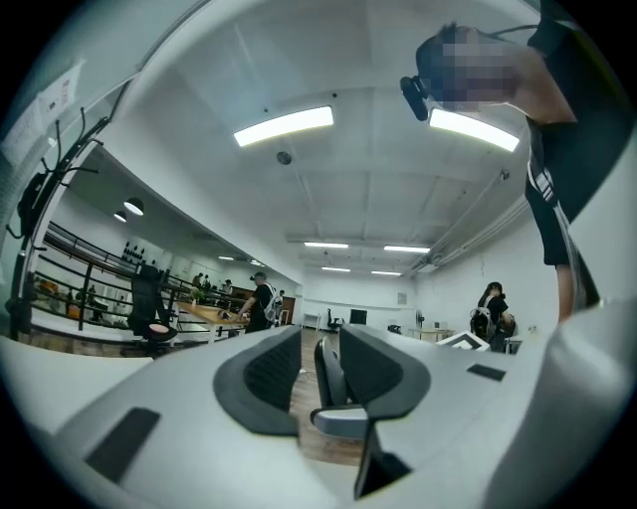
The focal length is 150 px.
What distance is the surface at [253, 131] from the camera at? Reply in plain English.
About 133 cm from the camera.

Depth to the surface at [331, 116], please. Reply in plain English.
Depth: 114 cm.

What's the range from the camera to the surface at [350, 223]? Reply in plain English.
444 cm from the camera.

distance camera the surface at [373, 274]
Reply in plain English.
639 cm or so.

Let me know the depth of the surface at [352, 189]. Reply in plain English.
Approximately 319 cm.

